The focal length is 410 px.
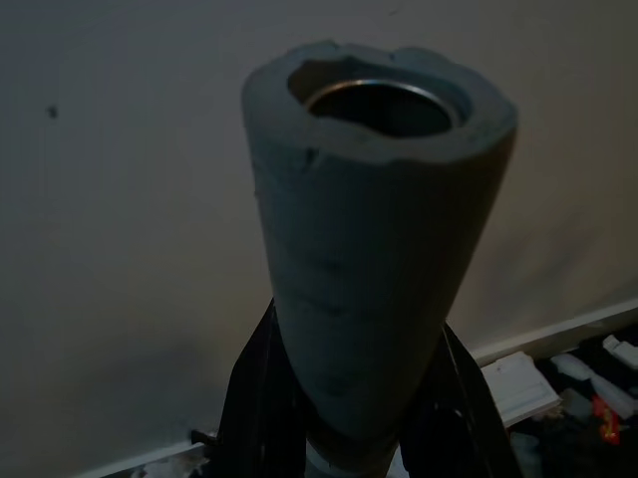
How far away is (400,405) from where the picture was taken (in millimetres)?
68

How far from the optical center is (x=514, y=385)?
0.646 m

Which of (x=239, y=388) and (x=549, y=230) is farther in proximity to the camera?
(x=549, y=230)

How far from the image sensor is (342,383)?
6.1 centimetres

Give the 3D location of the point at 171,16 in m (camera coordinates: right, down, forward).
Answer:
(-0.103, -0.151, 0.274)

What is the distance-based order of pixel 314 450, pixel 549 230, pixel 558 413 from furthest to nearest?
pixel 558 413, pixel 549 230, pixel 314 450

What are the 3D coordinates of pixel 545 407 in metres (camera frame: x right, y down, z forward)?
(0.336, 0.257, 0.614)

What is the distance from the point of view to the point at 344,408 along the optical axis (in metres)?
0.065

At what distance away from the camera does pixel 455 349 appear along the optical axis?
7.3 cm

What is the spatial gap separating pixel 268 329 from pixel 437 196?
1.55 inches

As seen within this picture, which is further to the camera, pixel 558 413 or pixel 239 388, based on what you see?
pixel 558 413

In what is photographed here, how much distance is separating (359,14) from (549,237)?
33.7 centimetres

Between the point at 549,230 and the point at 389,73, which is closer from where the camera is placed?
the point at 389,73

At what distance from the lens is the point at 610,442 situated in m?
0.585

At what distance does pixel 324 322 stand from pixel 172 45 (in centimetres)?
29.5

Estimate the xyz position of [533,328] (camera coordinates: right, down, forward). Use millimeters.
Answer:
(303, 130, 585)

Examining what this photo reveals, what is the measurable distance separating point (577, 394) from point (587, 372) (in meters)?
0.039

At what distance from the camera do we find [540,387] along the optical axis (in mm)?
637

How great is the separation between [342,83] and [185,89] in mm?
281

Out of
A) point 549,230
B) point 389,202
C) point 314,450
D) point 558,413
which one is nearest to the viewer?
point 389,202

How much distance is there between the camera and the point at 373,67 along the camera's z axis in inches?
2.52

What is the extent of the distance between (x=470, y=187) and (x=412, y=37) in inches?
11.75

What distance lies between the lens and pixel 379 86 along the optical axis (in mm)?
65
